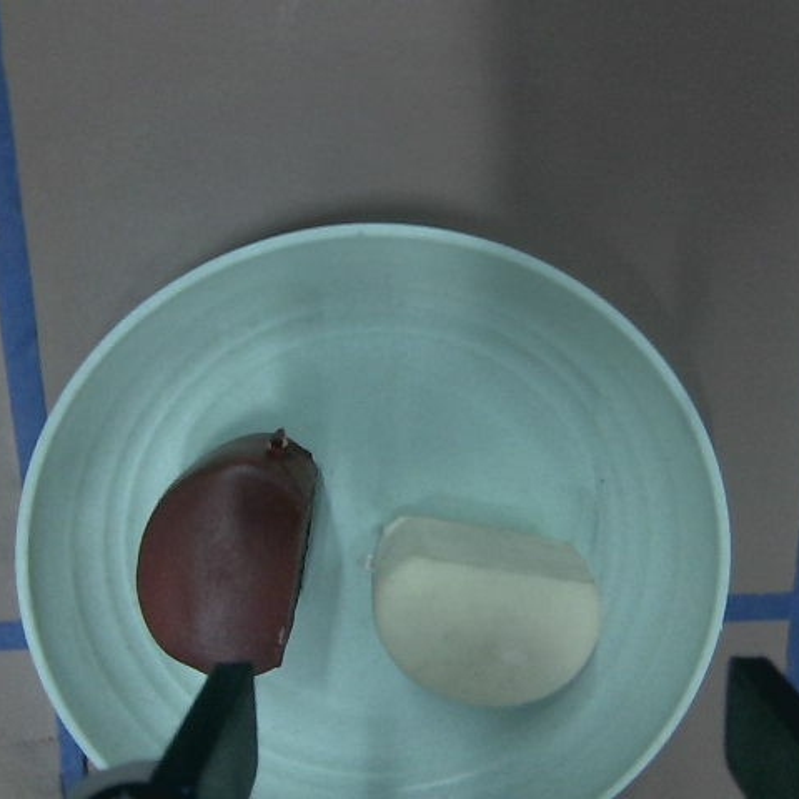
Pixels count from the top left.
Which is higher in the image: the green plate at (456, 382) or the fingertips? the green plate at (456, 382)
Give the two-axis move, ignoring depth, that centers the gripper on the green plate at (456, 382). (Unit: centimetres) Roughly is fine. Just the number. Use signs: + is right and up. [+0, +6]
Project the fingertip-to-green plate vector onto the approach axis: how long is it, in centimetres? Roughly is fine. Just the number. 7
